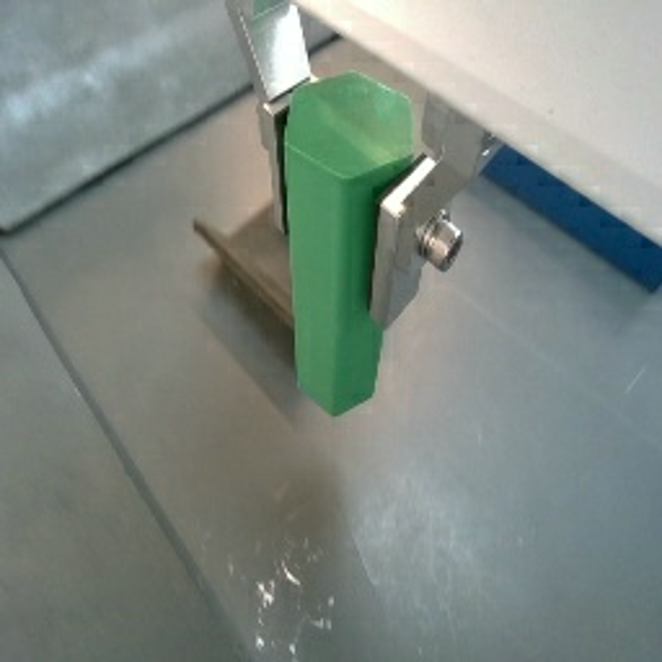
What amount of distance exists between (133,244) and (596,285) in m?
0.40

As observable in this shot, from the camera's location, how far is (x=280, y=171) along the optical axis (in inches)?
5.49

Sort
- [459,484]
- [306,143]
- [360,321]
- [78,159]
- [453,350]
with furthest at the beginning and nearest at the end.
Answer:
[78,159] → [453,350] → [459,484] → [360,321] → [306,143]

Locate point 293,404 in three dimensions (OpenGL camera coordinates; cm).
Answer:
(-2.1, -3.9, -28.3)

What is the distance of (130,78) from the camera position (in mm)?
426

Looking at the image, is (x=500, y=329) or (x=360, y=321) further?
(x=500, y=329)

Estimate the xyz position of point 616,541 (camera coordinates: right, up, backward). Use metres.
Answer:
(0.172, -0.093, -0.235)

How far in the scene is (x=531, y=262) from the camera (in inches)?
13.62

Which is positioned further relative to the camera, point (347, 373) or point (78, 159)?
point (78, 159)

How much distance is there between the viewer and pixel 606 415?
10.81 inches

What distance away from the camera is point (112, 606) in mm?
185

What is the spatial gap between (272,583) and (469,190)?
1.048ft

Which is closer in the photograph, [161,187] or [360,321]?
[360,321]

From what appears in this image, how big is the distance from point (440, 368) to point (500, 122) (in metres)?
0.24

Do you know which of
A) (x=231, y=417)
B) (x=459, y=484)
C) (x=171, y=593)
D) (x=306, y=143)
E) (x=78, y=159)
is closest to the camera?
(x=306, y=143)

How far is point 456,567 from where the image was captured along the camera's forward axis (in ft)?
0.75

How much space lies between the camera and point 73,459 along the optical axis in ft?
0.77

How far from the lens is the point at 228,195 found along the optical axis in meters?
0.40

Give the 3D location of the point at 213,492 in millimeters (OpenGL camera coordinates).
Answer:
(-69, -77, -253)

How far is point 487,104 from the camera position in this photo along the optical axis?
0.228 feet

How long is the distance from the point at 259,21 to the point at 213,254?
25.0 cm

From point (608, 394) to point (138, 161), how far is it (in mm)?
458

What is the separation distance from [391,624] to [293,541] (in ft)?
0.21
